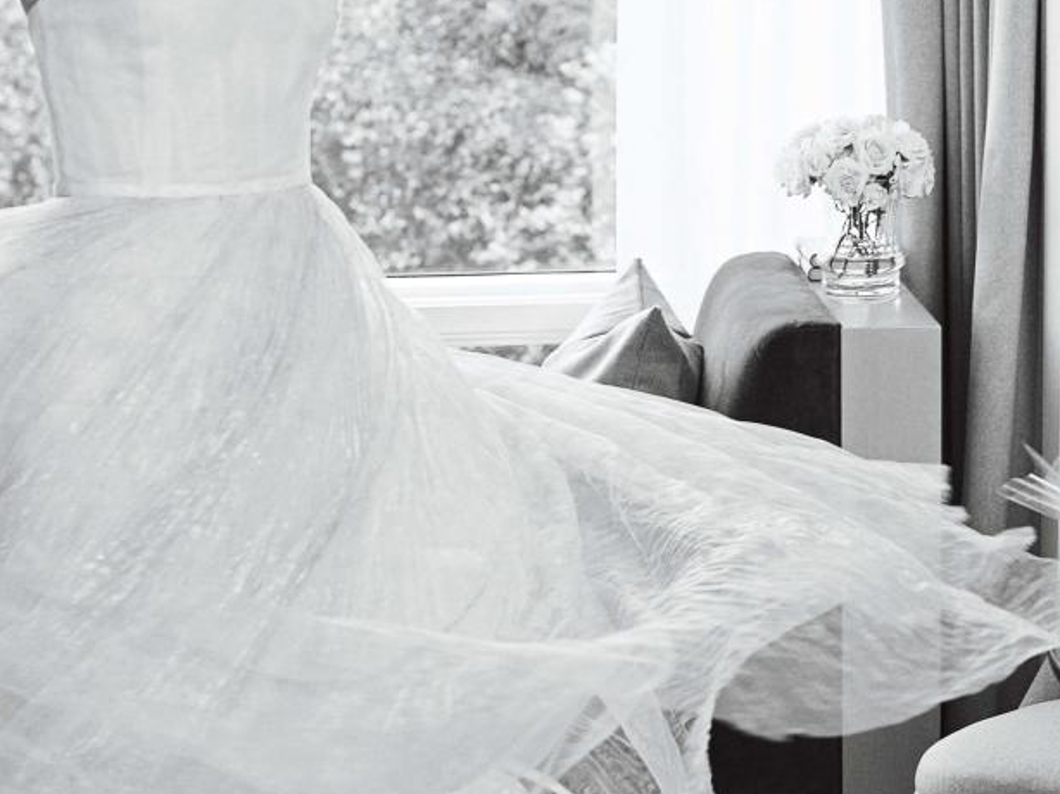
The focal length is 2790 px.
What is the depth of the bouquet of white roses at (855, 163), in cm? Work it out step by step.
Opposite edges: (777, 164), (933, 161)
Physical span ≈ 23.8 cm
Apparent span = √((933 - 777)² + (164 - 161)²) = 156 px
Depth = focal length × physical span / apparent span = 2790 × 23.8 / 156 = 425.7 cm
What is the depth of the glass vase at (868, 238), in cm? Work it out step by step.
Opposite edges: (872, 190), (871, 299)
Physical span ≈ 17.0 cm
Apparent span = √((872 - 871)² + (299 - 190)²) = 109 px
Depth = focal length × physical span / apparent span = 2790 × 17.0 / 109 = 435.1 cm
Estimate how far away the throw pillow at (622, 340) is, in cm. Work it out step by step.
Opposite edges: (589, 310), (699, 402)
Physical span ≈ 20.6 cm
Apparent span = √((699 - 589)² + (402 - 310)²) = 143 px
Depth = focal length × physical span / apparent span = 2790 × 20.6 / 143 = 401.9 cm
